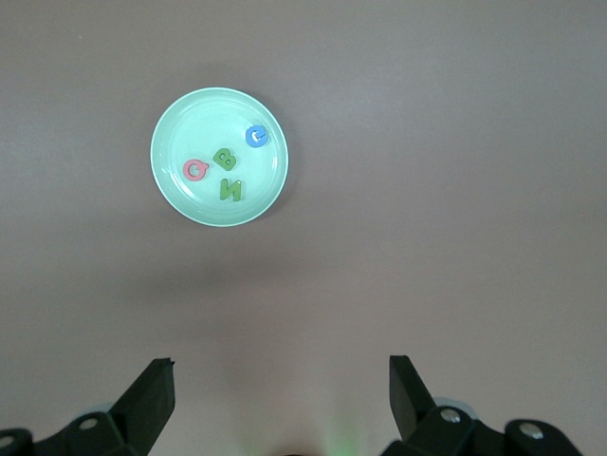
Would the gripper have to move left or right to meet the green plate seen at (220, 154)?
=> I'm going with left.
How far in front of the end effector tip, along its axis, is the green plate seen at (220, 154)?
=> The green plate seen at (220, 154) is 0.401 metres ahead.
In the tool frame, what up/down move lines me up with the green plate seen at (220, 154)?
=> The up/down offset of the green plate seen at (220, 154) from the tool axis, in the gripper's frame, is 0.126 metres up.
